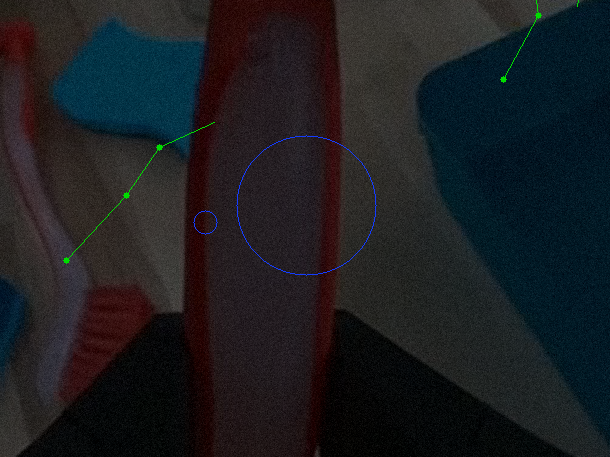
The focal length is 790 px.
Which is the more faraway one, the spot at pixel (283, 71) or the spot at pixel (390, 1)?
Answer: the spot at pixel (390, 1)
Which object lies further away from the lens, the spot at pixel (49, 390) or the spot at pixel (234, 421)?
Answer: the spot at pixel (49, 390)
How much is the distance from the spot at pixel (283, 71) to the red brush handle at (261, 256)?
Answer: 0.8 inches
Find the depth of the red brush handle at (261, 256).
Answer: 3.5 inches
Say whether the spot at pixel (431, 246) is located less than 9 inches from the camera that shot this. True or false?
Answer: false
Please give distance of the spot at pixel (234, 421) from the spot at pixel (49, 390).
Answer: 11.2 inches
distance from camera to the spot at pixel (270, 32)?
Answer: 3.3 inches
